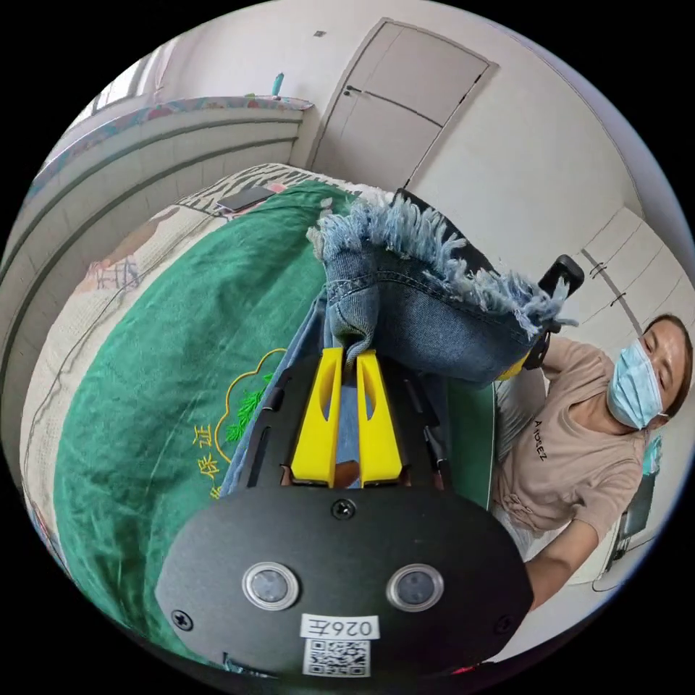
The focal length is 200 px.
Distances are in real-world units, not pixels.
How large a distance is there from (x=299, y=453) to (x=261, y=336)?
30.0 centimetres

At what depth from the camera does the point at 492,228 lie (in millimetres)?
1964

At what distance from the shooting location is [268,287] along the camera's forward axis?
0.38 metres

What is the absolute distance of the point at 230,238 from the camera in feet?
1.23

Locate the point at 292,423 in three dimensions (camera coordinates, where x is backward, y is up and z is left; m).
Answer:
(-0.077, -0.027, 0.023)

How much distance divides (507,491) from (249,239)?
41.04 inches

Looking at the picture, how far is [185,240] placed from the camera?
1.131 ft

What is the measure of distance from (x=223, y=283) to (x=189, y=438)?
272mm

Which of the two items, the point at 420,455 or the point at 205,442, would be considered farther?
the point at 205,442

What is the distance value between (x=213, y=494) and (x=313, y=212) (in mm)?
725

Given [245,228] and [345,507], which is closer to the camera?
[345,507]

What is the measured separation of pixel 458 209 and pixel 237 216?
2.64m

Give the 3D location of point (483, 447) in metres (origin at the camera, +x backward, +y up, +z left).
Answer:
(-0.415, -0.231, -0.331)

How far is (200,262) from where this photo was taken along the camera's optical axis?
32.4cm

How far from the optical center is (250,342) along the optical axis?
31.6 cm

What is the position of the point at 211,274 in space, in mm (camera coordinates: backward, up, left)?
(-323, 156, 269)

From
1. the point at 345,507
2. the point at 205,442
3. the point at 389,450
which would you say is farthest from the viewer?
the point at 205,442

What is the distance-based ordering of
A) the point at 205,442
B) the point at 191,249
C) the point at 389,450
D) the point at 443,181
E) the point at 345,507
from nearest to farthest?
the point at 345,507
the point at 389,450
the point at 205,442
the point at 191,249
the point at 443,181

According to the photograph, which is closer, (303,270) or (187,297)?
(187,297)

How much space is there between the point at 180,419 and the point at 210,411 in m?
0.05

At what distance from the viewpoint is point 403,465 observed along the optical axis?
0.06 meters

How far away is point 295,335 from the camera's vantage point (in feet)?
1.09

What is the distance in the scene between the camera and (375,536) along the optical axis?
0.04 meters
